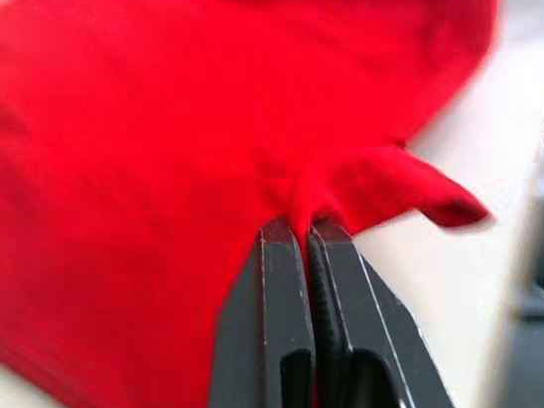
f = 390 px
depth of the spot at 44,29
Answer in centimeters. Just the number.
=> 23.3
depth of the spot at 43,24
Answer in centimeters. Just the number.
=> 23.4
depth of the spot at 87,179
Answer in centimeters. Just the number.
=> 18.3
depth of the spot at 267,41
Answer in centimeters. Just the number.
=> 23.1
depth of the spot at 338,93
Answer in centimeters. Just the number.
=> 21.4
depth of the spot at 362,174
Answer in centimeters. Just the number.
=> 10.1
